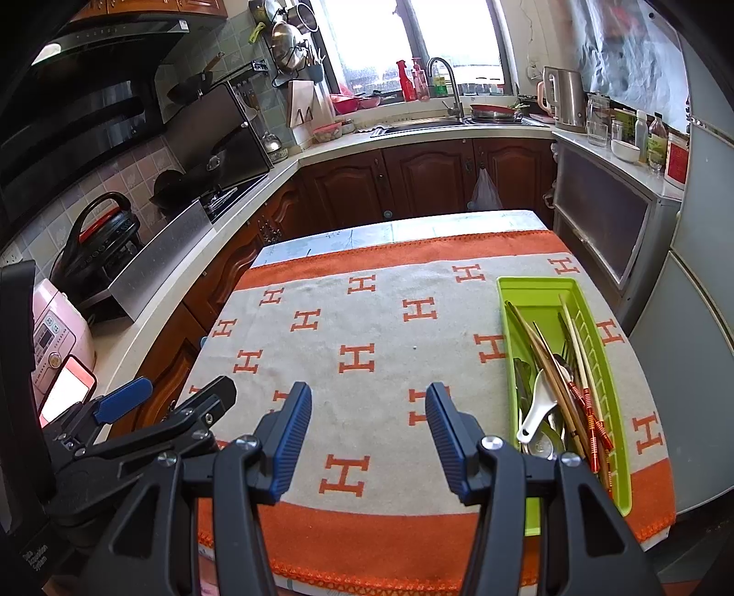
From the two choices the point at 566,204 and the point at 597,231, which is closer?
the point at 597,231

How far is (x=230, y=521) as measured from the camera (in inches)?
1.81

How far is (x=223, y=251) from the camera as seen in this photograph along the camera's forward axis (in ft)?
2.059

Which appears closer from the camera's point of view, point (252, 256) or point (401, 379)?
point (401, 379)

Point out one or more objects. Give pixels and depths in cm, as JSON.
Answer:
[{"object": "green tray", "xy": [513, 293], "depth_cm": 33.9}, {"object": "cloth-covered counter", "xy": [367, 321], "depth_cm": 39.9}, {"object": "cloth", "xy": [348, 523], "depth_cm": 21.4}]

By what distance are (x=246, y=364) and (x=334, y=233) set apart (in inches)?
14.57

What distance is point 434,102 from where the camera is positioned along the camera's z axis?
1.169 meters

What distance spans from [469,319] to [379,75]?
1608 millimetres

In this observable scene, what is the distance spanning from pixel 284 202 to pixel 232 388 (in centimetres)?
94.5

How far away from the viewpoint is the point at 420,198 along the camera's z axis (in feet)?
3.581

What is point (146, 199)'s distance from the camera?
79.6 cm

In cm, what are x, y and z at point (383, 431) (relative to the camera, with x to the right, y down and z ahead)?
(1.6, 12.2, 27.9)

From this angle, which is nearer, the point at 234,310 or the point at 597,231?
the point at 234,310

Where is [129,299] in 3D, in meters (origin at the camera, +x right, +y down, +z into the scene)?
(-0.456, -0.032, 0.390)

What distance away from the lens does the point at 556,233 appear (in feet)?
3.324

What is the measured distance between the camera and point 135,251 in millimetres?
507

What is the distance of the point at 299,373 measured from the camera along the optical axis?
0.359 m

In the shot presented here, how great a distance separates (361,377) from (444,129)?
40.51 inches
